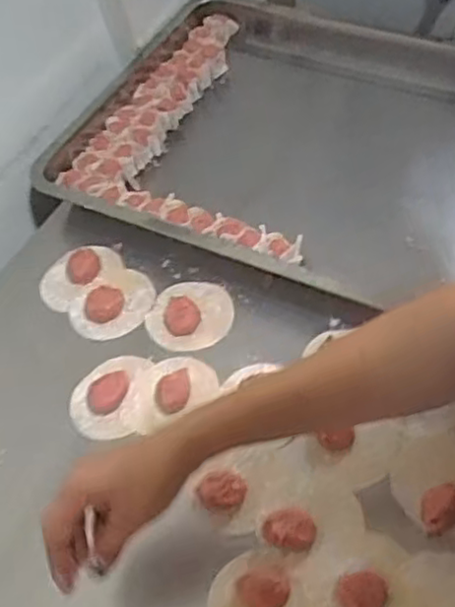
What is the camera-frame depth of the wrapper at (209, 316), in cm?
68.0
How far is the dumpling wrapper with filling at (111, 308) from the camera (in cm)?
69.7
